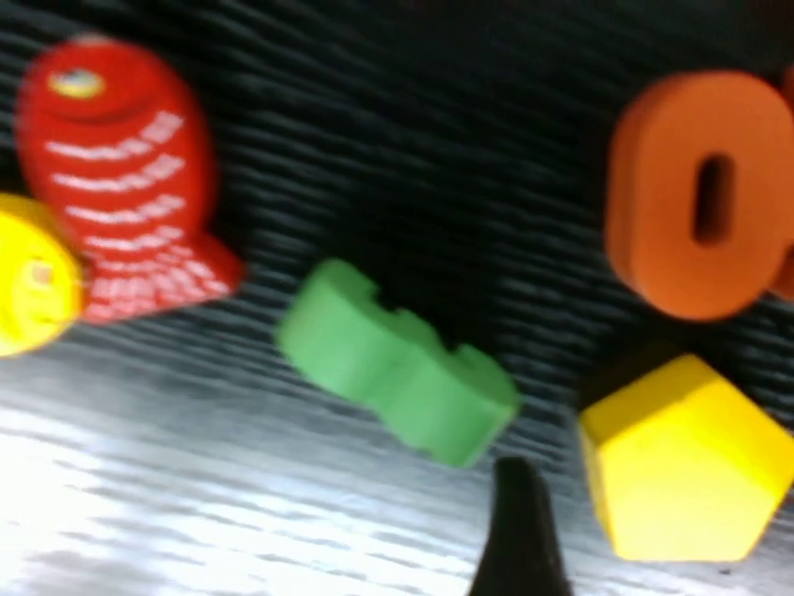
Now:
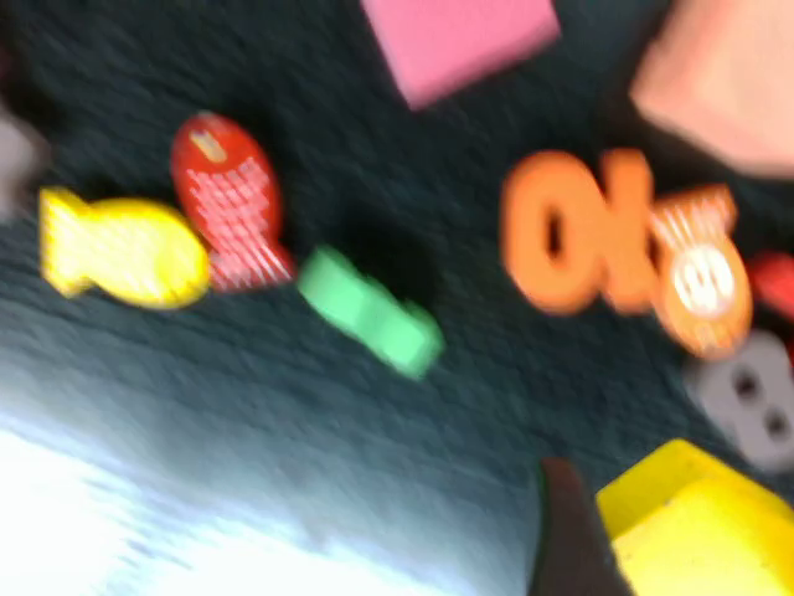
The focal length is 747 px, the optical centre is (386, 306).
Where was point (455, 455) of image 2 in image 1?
hidden
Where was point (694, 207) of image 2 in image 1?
out of view
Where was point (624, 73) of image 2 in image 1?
out of view
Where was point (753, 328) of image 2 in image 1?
out of view
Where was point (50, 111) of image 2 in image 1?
out of view
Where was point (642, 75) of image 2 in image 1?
out of view
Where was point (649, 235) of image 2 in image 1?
out of view
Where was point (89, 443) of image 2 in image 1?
out of view
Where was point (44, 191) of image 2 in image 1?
out of view
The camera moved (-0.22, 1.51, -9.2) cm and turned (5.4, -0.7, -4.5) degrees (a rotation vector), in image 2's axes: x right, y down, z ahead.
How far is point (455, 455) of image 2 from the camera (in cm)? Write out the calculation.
In image 1: hidden, so can't triangulate
Depth by eye ≈ 24.4 cm
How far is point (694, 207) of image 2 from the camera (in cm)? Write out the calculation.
In image 1: out of view, so can't triangulate
Depth by eye ≈ 22.1 cm
